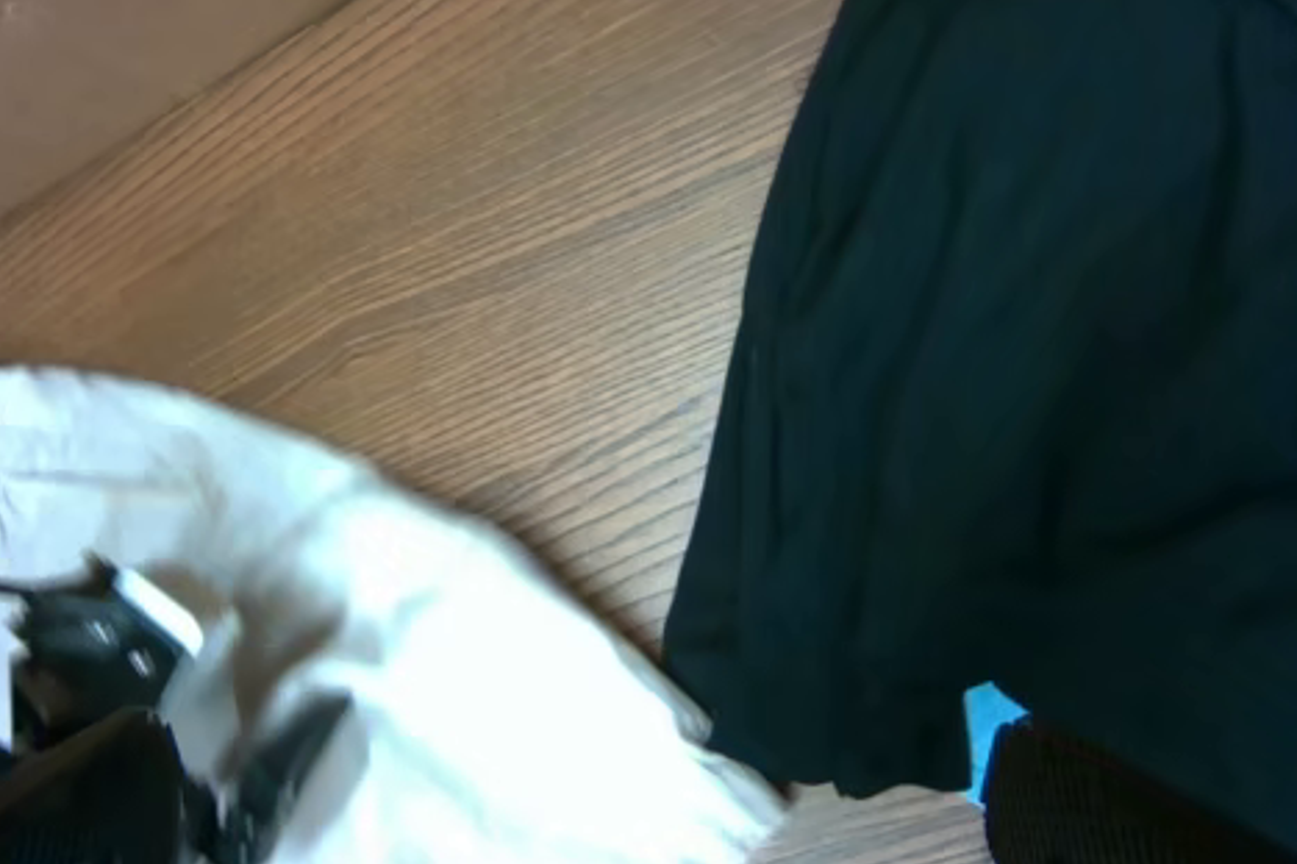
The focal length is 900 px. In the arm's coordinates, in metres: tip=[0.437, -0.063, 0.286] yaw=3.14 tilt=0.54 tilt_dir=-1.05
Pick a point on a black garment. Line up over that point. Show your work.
Black garment: at (1092, 479)
Going straight down, the gripper lands at: (785, 546)
Gap right in the image ≈ 0.107 m
Gap up in the image ≈ 0.027 m
Image right, in the arm's axes = (cos(yaw), sin(yaw)) = (cos(3.14), sin(3.14)) = (-1.000, 0.002)
Image up, in the arm's axes = (-sin(yaw), cos(yaw)) = (-0.002, -1.000)
Move = gap right × image right + gap up × image up = 0.107 × (-1.000, 0.002) + 0.027 × (-0.002, -1.000) = (-0.107, -0.027) m
Goal = tip + move = (0.437, -0.063) + (-0.107, -0.027) = (0.330, -0.090) m
Length of the move = √((-0.107)² + (-0.027)²) = 0.110 m
Lined up before the move (within 0.02 m)? 0.110 ≥ 0.02, so no
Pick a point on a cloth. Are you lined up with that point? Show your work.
Cloth: at (517, 809)
Going straight down, the gripper lands at: (785, 546)
Gap right in the image ≈ -0.117 m
Gap up in the image ≈ -0.120 m
Image right, in the arm's axes = (cos(yaw), sin(yaw)) = (cos(3.14), sin(3.14)) = (-1.000, 0.002)
Image up, in the arm's axes = (-sin(yaw), cos(yaw)) = (-0.002, -1.000)
Move = gap right × image right + gap up × image up = -0.117 × (-1.000, 0.002) + (-0.120) × (-0.002, -1.000) = (0.117, 0.120) m
Goal = tip + move = (0.437, -0.063) + (0.117, 0.120) = (0.554, 0.057) m
Length of the move = √(0.117² + 0.120²) = 0.168 m
Lined up (within 0.02 m)? 0.168 ≥ 0.02, so no
